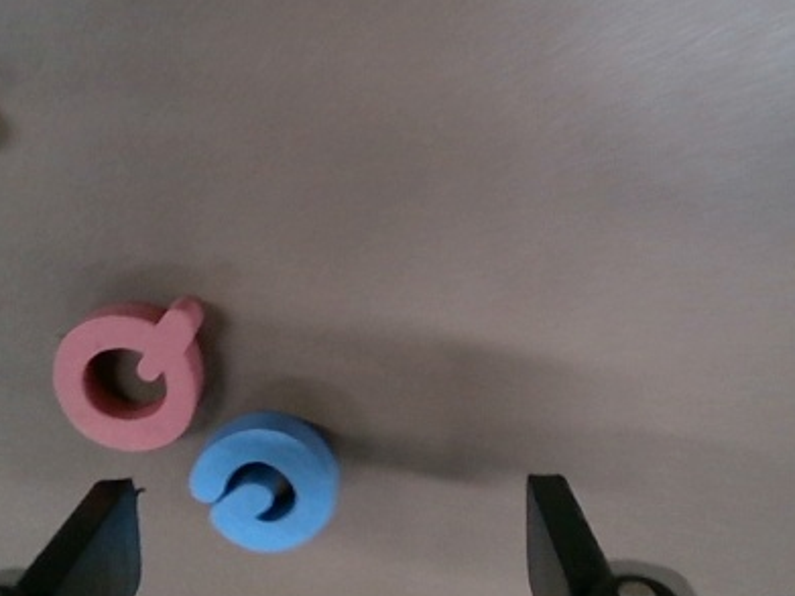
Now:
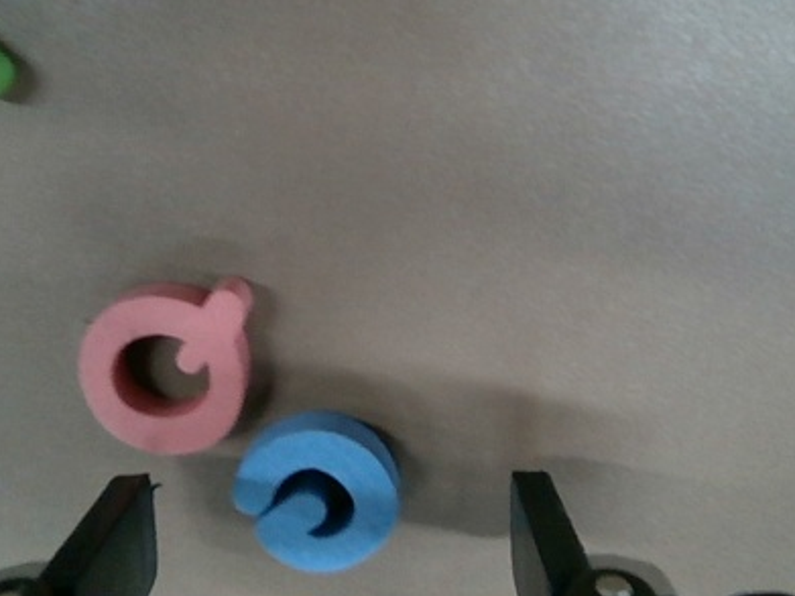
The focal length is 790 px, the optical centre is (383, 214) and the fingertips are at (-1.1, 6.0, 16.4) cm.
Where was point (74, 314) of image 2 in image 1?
[49, 329]
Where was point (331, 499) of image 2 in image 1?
[276, 488]
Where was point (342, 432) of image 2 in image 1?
[283, 430]
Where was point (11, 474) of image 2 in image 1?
out of view
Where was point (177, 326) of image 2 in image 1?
[137, 341]
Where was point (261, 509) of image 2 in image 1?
[215, 497]
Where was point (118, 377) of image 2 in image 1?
[87, 385]
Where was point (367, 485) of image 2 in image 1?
[307, 475]
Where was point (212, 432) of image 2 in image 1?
[171, 430]
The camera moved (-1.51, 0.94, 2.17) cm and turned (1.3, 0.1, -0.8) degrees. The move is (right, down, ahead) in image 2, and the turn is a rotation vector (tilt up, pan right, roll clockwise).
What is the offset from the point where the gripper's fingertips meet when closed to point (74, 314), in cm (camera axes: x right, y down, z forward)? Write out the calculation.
In image 1: (49, 329)
Lens distortion: small
Without the rotation = (49, 329) rotated by (-1.3, -0.1, 0.8) degrees = (44, 343)
Shift in x = 44 - 74 = -30 px
Pixels from centre = 44 - 383 = -339 px
Depth = (focal length · move right - pixels from centre · move ahead) / shift = (790 · (-1.51) - (-339) · 2.17) / (-30) = (-1192.9 - (-735.63)) / (-30) = -457.27 / (-30) = 15.2 cm
Right of the camera = (x - centre x) · depth / focal length = (74 - 383) · 15.2 / 790 = -5.9 cm
Down from the camera = (y - centre y) · depth / focal length = (314 - 214) · 15.2 / 790 = 1.9 cm
Offset = (right, down, depth) - fingertips = (-5.9, 1.9, 15.2) - (-1.1, 6.0, 16.4) = (-4.8, -4.1, -1.2) cm
Between the fingers? no
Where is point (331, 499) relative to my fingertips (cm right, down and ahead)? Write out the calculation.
In image 1: (276, 488)
Lens distortion: small
Without the rotation = (276, 488) rotated by (-1.3, -0.1, 0.8) degrees = (270, 507)
Shift in x = 270 - 331 = -61 px
Pixels from centre = 270 - 383 = -113 px
Depth = (focal length · move right - pixels from centre · move ahead) / shift = (790 · (-1.51) - (-113) · 2.17) / (-61) = (-1192.9 - (-245.21)) / (-61) = -947.69 / (-61) = 15.5 cm
Right of the camera = (x - centre x) · depth / focal length = (331 - 383) · 15.5 / 790 = -1.0 cm
Down from the camera = (y - centre y) · depth / focal length = (499 - 214) · 15.5 / 790 = 5.6 cm
Offset = (right, down, depth) - fingertips = (-1.0, 5.6, 15.5) - (-1.1, 6.0, 16.4) = (0.1, -0.4, -0.9) cm
Between the fingers? yes
